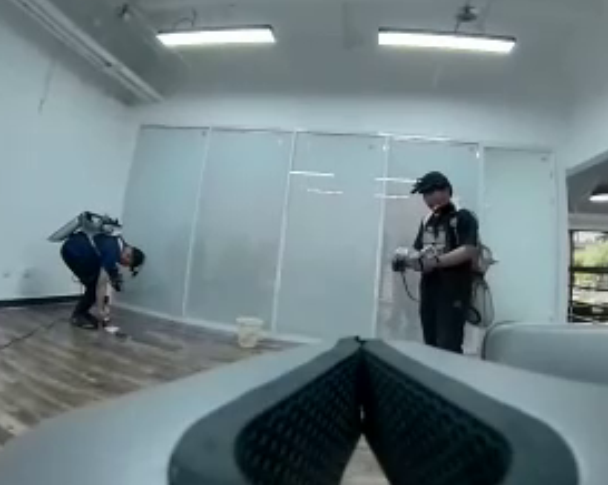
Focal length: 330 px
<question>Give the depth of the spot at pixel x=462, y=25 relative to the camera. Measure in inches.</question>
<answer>110.4</answer>
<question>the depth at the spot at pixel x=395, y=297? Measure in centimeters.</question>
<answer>346.4</answer>
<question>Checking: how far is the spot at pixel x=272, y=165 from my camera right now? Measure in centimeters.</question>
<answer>377.6</answer>
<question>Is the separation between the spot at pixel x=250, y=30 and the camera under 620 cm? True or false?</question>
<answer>True</answer>
